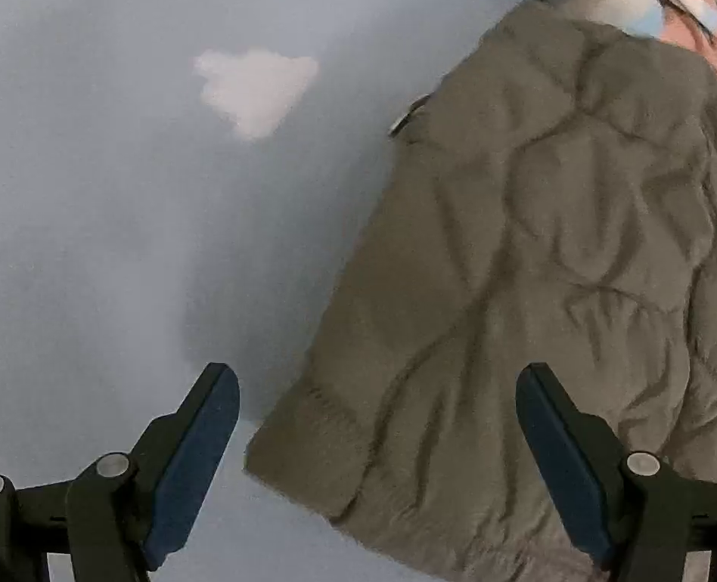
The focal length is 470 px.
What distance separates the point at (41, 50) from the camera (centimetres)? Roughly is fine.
about 23 centimetres
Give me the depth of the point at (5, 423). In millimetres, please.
about 155 millimetres
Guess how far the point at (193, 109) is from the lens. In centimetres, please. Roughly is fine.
about 24 centimetres
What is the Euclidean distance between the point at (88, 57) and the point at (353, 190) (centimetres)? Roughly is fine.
about 20 centimetres
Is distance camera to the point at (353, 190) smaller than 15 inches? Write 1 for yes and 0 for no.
1
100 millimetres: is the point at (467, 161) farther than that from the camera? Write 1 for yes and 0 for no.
1
